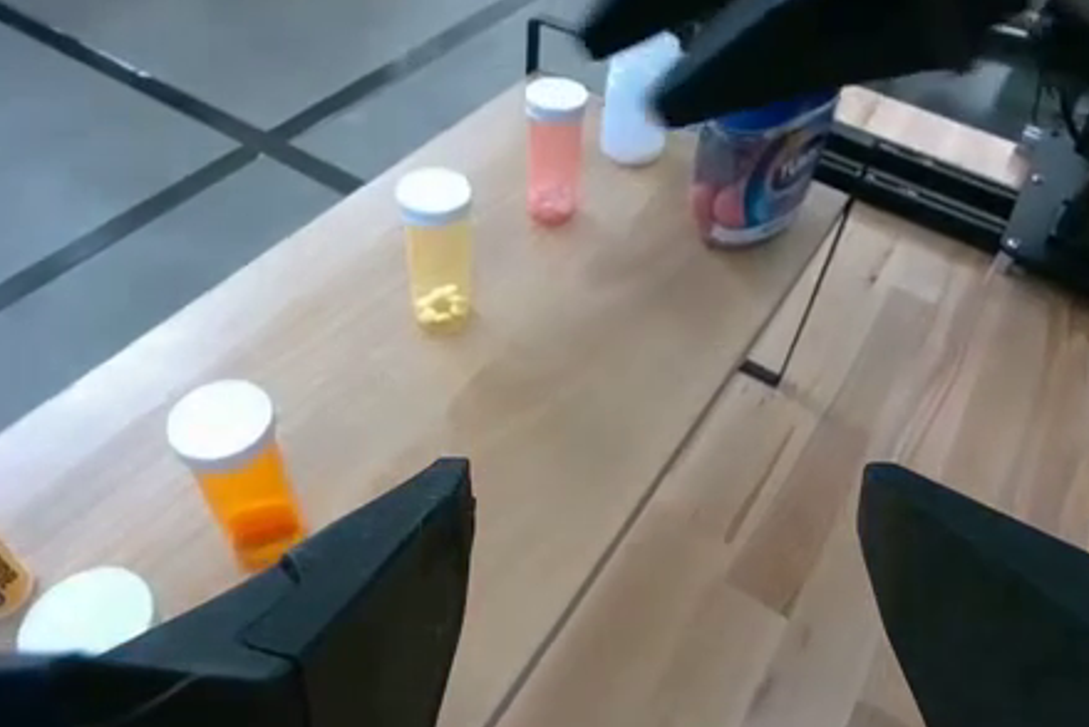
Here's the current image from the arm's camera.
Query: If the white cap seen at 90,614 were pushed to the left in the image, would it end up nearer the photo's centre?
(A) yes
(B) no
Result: B
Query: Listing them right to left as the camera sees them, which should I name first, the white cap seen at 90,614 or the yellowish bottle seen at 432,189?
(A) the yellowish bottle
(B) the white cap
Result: A
